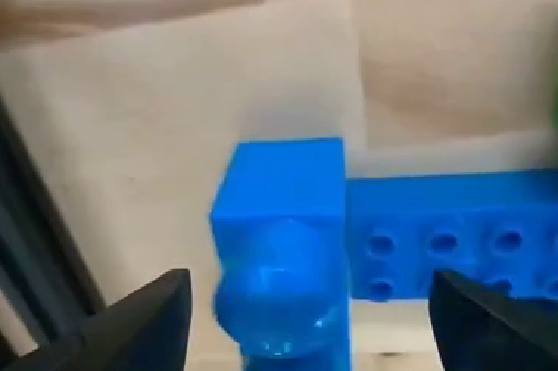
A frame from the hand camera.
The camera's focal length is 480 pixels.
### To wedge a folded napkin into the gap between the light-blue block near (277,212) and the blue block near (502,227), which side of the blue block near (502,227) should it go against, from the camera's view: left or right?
Left

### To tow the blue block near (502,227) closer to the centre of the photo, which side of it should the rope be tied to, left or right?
Left

